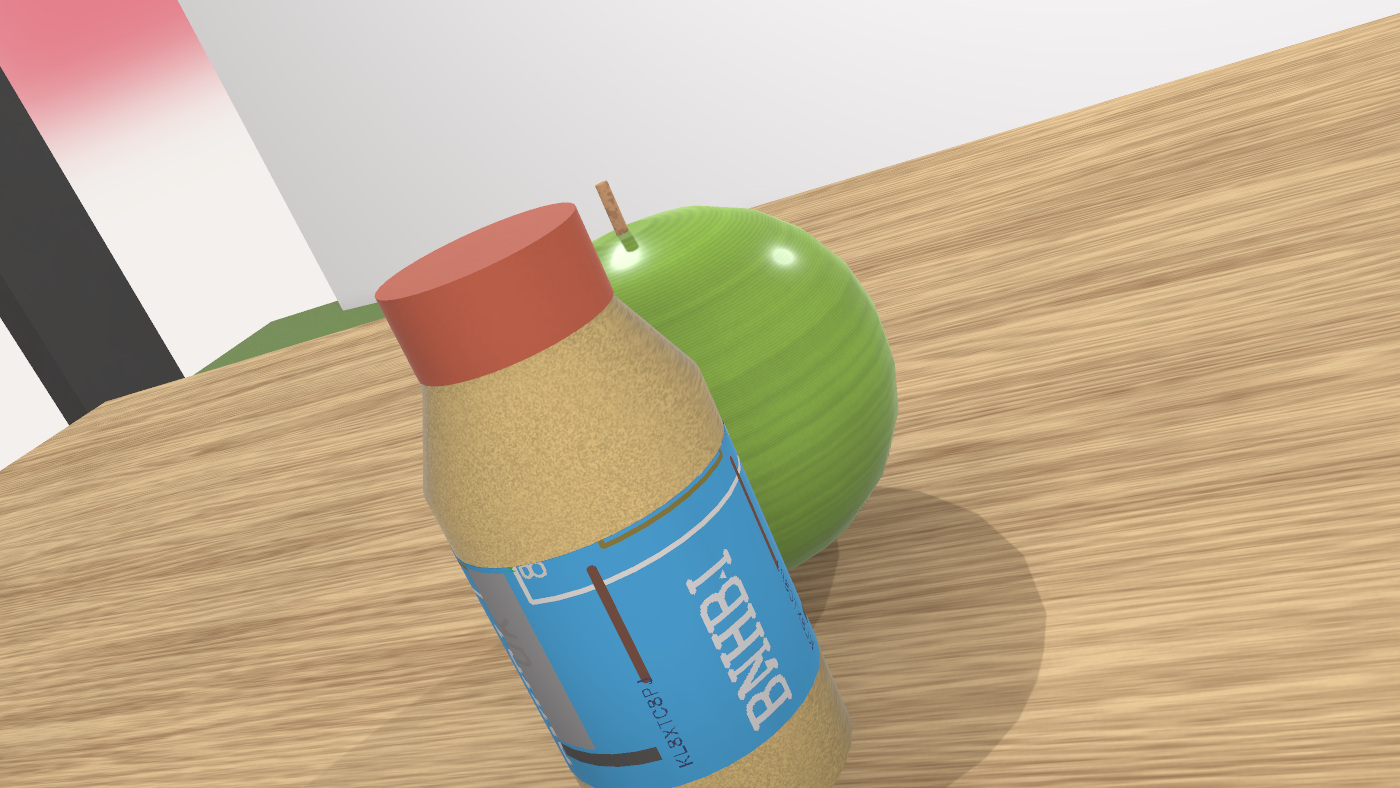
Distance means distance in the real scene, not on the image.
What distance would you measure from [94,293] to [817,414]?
6.677 ft

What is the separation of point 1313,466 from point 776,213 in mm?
322

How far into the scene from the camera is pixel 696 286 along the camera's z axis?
21.6 centimetres

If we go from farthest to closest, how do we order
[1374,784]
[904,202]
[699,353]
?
[904,202] → [699,353] → [1374,784]

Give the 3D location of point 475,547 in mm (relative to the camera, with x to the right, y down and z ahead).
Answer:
(-30, 21, 169)

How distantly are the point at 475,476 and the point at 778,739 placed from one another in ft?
0.193

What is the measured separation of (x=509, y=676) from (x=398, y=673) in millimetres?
35

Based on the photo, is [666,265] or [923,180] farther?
[923,180]

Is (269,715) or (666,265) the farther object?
(269,715)

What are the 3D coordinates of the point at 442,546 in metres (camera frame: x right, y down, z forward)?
(-0.069, 0.041, 0.333)

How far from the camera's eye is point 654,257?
22.2 centimetres

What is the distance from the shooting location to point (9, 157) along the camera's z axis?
190.8 cm

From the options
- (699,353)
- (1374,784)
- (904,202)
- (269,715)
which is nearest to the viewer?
(1374,784)

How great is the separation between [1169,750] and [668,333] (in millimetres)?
100

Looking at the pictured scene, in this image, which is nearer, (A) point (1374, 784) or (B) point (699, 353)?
(A) point (1374, 784)

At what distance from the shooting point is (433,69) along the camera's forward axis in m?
4.978

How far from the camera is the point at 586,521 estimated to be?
0.163 m

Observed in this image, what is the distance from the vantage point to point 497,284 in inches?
6.24

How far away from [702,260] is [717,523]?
0.207 feet

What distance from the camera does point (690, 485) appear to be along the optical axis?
0.169m

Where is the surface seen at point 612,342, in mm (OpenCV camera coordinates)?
(-12, -7, 167)

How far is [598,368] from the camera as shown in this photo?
0.540ft

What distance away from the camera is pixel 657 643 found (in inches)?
6.69
